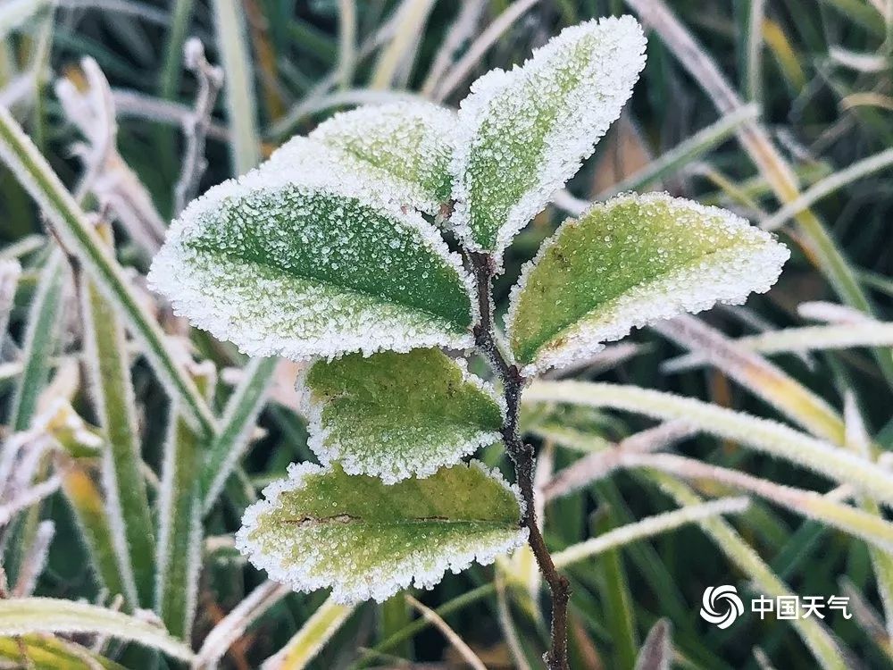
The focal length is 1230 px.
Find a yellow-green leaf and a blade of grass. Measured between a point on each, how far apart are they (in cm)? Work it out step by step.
Yellow-green leaf: pixel (632, 273), depth: about 10.2 cm
Blade of grass: pixel (118, 438), depth: about 14.8 cm
Gap in the image plane: about 5.8 cm
Depth gap = 14.8 - 10.2 = 4.6 cm
Total distance = sqrt(gap in the image plane^2 + depth gap^2) = sqrt(5.8^2 + 4.6^2) = 7.4 cm
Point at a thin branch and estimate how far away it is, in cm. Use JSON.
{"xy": [196, 121], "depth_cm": 15.7}
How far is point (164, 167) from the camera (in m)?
0.211
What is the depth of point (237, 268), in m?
0.099
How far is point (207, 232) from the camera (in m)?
0.099
